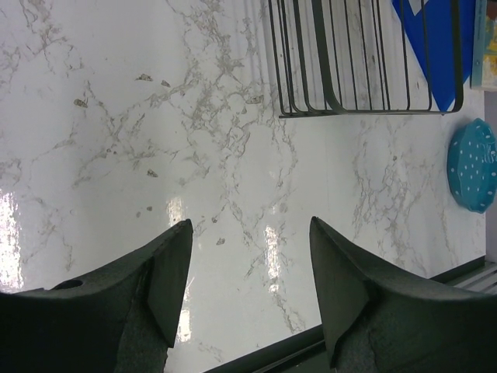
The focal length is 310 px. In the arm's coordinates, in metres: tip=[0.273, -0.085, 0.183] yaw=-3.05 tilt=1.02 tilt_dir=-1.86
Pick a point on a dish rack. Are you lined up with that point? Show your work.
Dish rack: at (344, 61)
Spot straight below the gripper: (159, 212)
Offset right in the image ≈ 0.259 m
Offset up in the image ≈ 0.210 m
Image right, in the arm's axes = (cos(yaw), sin(yaw)) = (cos(-3.05), sin(-3.05)) = (-0.996, -0.091)
Image up, in the arm's axes = (-sin(yaw), cos(yaw)) = (0.091, -0.996)
Move = offset right × image right + offset up × image up = 0.259 × (-0.996, -0.091) + 0.210 × (0.091, -0.996) = (-0.239, -0.233) m
New position = tip + move = (0.273, -0.085) + (-0.239, -0.233) = (0.034, -0.318) m
Length of the move = √((-0.239)² + (-0.233)²) = 0.334 m
Lined up (within 0.02 m)? 0.334 ≥ 0.02, so no
